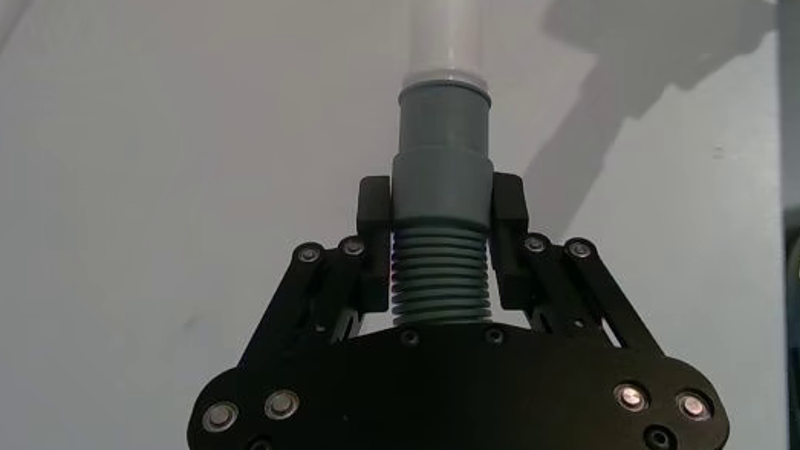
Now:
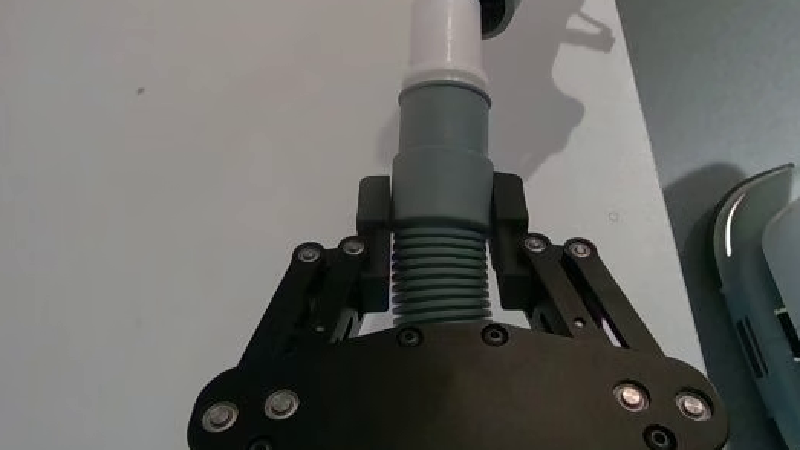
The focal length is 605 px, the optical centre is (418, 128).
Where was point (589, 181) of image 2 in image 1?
[695, 118]
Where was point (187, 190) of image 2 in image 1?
[279, 43]
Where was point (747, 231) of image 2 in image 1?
out of view
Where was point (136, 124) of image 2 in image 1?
out of view
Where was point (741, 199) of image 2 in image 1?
out of view
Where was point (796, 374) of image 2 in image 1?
out of view
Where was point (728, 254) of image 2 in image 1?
out of view
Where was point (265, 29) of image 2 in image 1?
out of view
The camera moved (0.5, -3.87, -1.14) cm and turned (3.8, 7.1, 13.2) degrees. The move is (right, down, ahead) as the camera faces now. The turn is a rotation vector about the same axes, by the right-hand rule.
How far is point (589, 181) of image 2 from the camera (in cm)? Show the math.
Same point in image 1: (695, 118)
Lens distortion: small
Without the rotation = (695, 118) rotated by (-3.8, -7.1, -13.2) degrees = (604, 106)
Parallax in y = 106 - 181 = -75 px
Pixels from centre = 106 - 128 = -22 px
Depth = (focal length * move down - pixels from centre * move ahead) / parallax = (605 * (-3.87) - (-22) * (-1.14)) / (-75) = (-2341.35 - 25.08) / (-75) = -2366.43 / (-75) = 31.6 cm
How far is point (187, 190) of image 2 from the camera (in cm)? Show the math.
Same point in image 1: (279, 43)
Lens distortion: small
Without the rotation = (279, 43) rotated by (-3.8, -7.1, -13.2) degrees = (187, 125)
Parallax in y = 125 - 190 = -65 px
Pixels from centre = 125 - 128 = -3 px
Depth = (focal length * move down - pixels from centre * move ahead) / parallax = (605 * (-3.87) - (-3) * (-1.14)) / (-65) = (-2341.35 - 3.42) / (-65) = -2344.77 / (-65) = 36.1 cm
